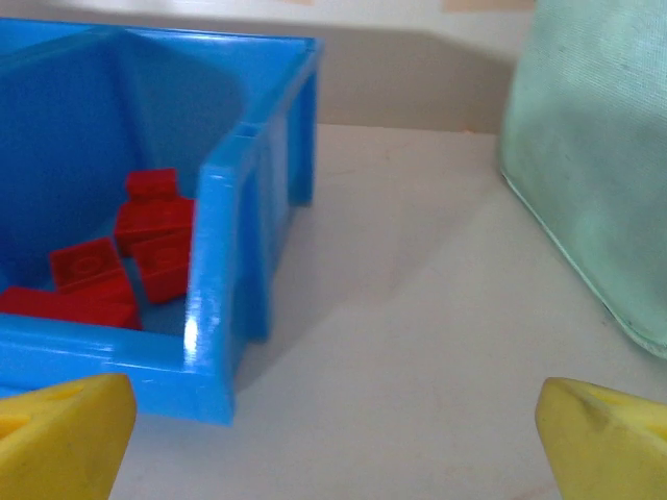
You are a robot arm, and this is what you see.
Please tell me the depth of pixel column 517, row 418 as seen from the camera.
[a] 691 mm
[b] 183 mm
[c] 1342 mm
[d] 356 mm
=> b
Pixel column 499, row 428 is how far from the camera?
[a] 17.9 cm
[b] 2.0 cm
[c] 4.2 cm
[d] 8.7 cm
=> a
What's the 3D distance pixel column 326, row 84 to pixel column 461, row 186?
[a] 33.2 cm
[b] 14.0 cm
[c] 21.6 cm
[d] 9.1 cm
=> c
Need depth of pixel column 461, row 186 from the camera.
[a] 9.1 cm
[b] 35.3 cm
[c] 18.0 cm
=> b
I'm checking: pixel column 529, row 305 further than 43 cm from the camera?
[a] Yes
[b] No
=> b
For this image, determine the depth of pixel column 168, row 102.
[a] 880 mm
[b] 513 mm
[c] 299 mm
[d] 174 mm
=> c
